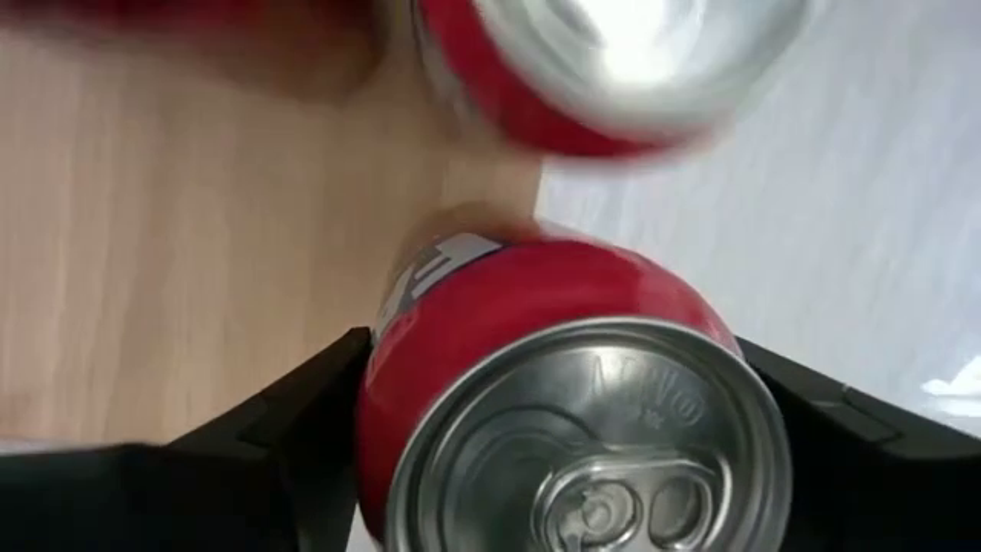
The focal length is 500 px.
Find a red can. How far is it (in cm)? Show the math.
Pixel: (575, 414)
Edges: (360, 389), (768, 389)
Apparent size = 768 − 360 = 408 px
Actual size ≈ 5.8 cm
Distance = focal length × actual size / apparent size = 500 × 5.8 / 408 = 7.1 cm
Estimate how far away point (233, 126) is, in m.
0.173
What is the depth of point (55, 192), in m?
0.171
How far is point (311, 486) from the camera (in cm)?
7.0
